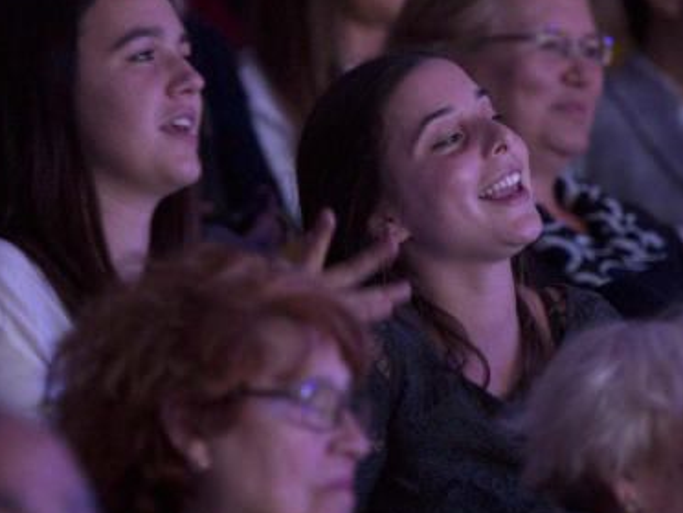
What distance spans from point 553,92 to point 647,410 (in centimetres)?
278

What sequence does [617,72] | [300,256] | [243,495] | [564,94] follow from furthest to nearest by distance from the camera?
[617,72] → [564,94] → [300,256] → [243,495]

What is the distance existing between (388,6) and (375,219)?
8.30ft

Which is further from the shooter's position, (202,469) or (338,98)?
(338,98)

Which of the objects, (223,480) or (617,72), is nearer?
(223,480)

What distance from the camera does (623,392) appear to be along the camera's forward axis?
6.17 metres

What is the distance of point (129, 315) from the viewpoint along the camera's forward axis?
5.73 m

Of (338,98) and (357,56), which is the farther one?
(357,56)

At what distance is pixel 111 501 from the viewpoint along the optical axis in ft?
18.9

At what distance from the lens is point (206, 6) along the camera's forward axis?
1168cm

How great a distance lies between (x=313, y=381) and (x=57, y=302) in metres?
1.32

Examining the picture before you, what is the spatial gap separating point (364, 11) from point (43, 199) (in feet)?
8.94

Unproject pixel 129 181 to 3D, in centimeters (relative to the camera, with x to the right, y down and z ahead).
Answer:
(-24, -9, 729)

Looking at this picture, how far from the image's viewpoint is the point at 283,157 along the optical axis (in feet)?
30.9

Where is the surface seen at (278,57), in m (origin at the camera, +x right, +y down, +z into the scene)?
(-0.10, -0.31, 9.74)

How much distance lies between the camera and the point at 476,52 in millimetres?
8937

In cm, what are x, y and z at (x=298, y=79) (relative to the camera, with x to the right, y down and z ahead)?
(-7, -27, 967)

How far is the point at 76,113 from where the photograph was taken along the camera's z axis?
23.8ft

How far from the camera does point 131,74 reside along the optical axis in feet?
23.9

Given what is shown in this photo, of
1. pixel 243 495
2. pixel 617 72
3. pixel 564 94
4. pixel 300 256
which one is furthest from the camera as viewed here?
pixel 617 72

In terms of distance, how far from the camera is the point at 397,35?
909 cm

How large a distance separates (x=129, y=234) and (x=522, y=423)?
1.02m

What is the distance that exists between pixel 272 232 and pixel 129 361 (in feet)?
8.11
